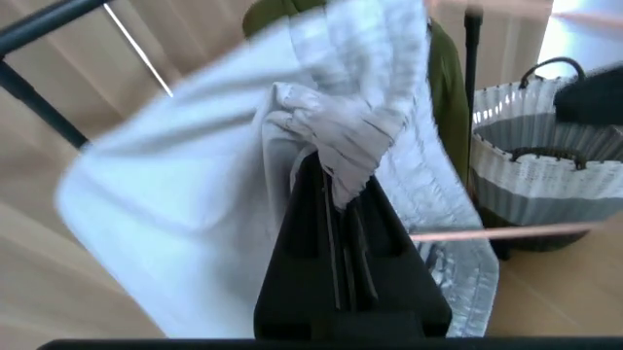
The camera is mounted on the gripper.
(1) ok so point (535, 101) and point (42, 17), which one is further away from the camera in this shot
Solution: point (535, 101)
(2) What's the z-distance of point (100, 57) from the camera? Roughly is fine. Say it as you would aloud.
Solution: fifty-four centimetres
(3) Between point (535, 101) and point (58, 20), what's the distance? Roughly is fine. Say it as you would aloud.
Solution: one hundred thirteen centimetres
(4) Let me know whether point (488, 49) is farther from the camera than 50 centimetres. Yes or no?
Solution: yes
